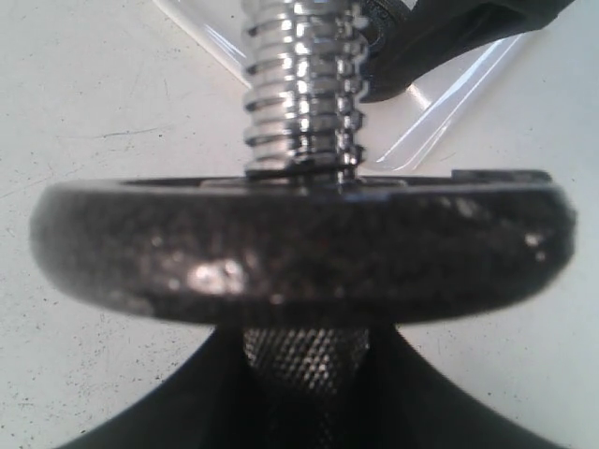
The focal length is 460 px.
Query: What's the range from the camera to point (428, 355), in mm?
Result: 219 millimeters.
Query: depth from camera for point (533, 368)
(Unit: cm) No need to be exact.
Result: 23 centimeters.
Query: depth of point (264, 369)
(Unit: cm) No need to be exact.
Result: 9 centimeters.
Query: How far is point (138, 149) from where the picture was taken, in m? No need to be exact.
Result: 0.23 meters.
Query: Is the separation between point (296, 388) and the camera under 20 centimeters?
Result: Yes.
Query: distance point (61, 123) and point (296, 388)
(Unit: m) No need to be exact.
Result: 0.19 meters.
